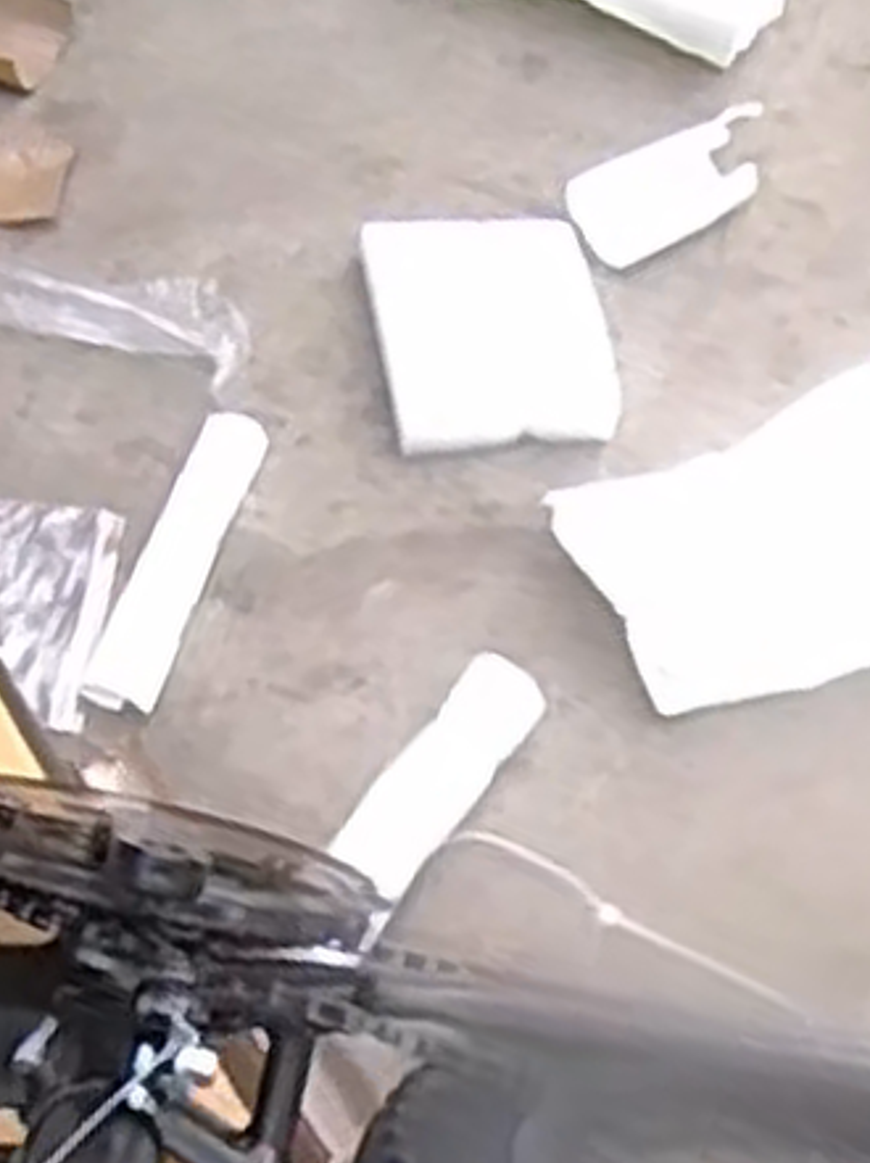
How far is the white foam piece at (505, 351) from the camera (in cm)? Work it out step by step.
Edges: (375, 337), (610, 337)
Actual size ≈ 16.0 cm
Size in pixels = 610 - 375 = 235 px
Focal length ≈ 1850 px
Distance from the camera = focal length × actual size / size in pixels = 1850 × 16.0 / 235 = 126.0 cm
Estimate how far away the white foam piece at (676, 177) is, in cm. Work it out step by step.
Edges: (565, 212), (763, 112)
Actual size ≈ 15.9 cm
Size in pixels = √((763 - 565)² + (212 - 112)²) = 222 px
Distance from the camera = focal length × actual size / size in pixels = 1850 × 15.9 / 222 = 132.5 cm
